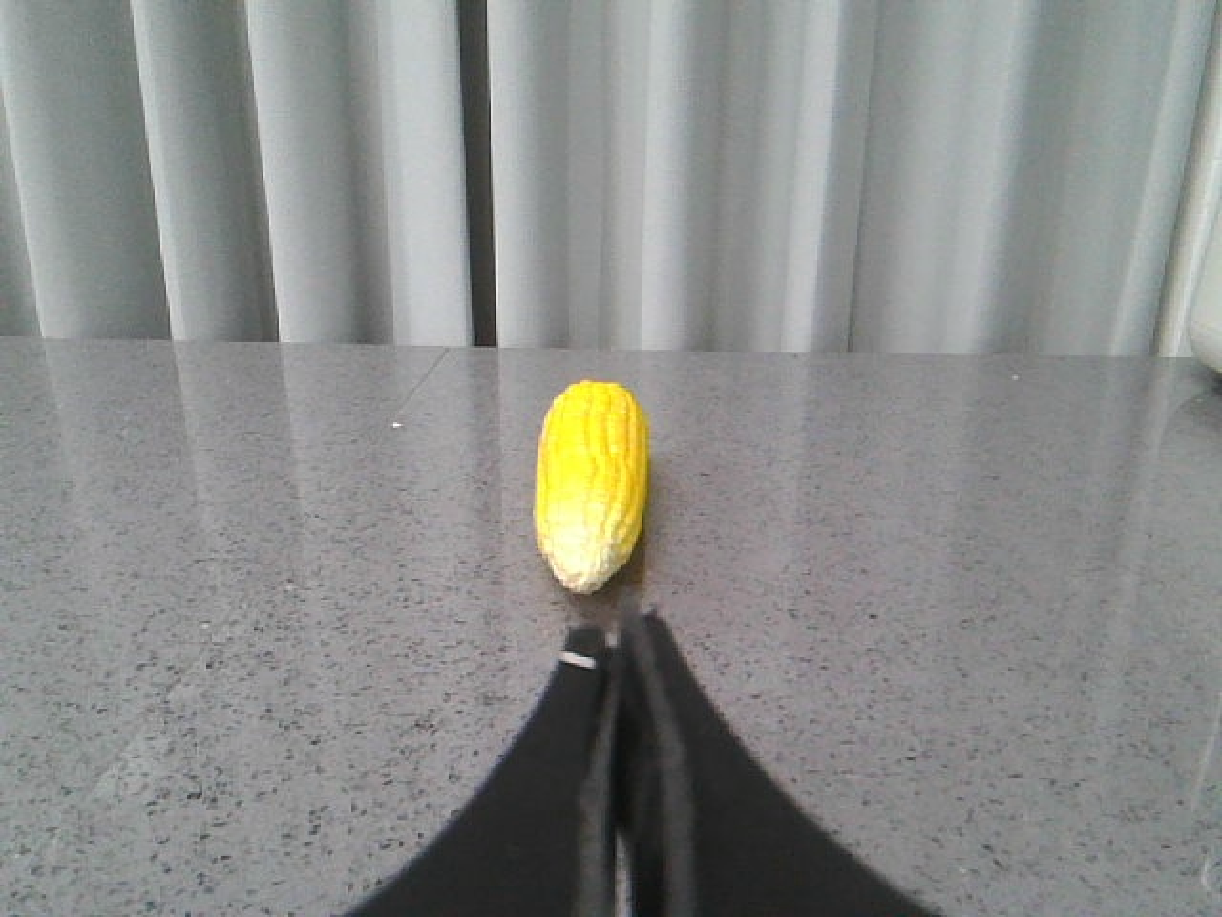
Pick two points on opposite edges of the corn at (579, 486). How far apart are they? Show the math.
Real size: about 4.5 cm
Opposite edges: (538, 484), (646, 490)
Apparent size = sqrt((646 - 538)^2 + (490 - 484)^2) = 108 px
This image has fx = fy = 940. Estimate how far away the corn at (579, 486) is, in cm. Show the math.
Depth = focal length * real size / apparent size = 940 * 4.5 / 108 = 39.2 cm
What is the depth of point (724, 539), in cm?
41.1
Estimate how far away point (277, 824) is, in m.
0.246
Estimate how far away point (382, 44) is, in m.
0.696
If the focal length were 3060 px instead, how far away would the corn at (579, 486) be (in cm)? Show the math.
Depth = focal length * real size / apparent size = 3060 * 4.5 / 108 = 127.5 cm
